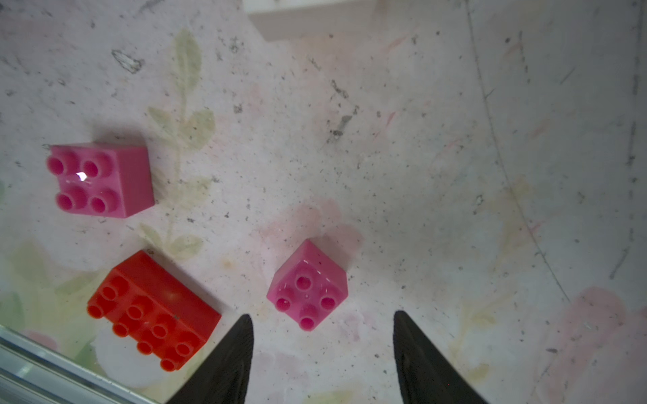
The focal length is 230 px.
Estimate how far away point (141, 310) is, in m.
0.12
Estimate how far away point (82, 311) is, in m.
0.15
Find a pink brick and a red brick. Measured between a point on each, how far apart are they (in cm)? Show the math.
Pink brick: at (307, 283), depth ~ 11.5 cm
Red brick: at (154, 312), depth ~ 12.7 cm
Offset across the image ~ 8.9 cm
Depth offset = 12.7 - 11.5 = 1.2 cm
Distance = sqrt(offset across the image**2 + depth offset**2) = sqrt(8.9**2 + 1.2**2) = 9.0 cm
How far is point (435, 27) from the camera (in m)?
0.10
